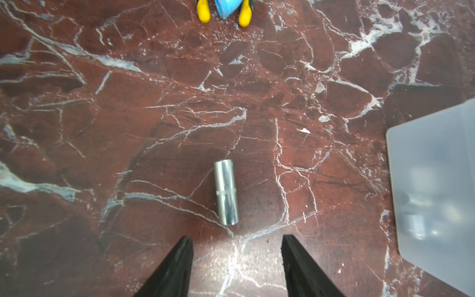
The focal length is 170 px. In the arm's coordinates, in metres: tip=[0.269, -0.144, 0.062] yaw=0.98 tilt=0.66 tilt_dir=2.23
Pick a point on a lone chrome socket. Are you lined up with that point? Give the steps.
Lone chrome socket: pixel (226, 192)
Going straight down, the gripper lands at: (225, 224)
Gap right in the image ≈ 0.001 m
Gap up in the image ≈ 0.022 m
Image right, in the arm's axes = (cos(yaw), sin(yaw)) = (cos(0.98), sin(0.98)) = (0.557, 0.830)
Image up, in the arm's axes = (-sin(yaw), cos(yaw)) = (-0.830, 0.557)
Move = gap right × image right + gap up × image up = 0.001 × (0.557, 0.830) + 0.022 × (-0.830, 0.557) = (-0.018, 0.013) m
New position = tip + move = (0.269, -0.144) + (-0.018, 0.013) = (0.251, -0.131) m
Length of the move = √((-0.018)² + 0.013²) = 0.022 m
Lined up (within 0.02 m)? 0.022 ≥ 0.02, so no
